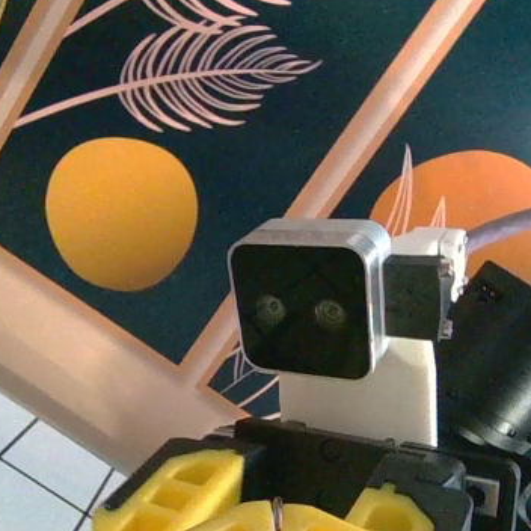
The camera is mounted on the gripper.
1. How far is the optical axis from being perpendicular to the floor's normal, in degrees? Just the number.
8
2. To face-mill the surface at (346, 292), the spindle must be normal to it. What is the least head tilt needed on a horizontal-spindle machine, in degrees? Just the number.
25
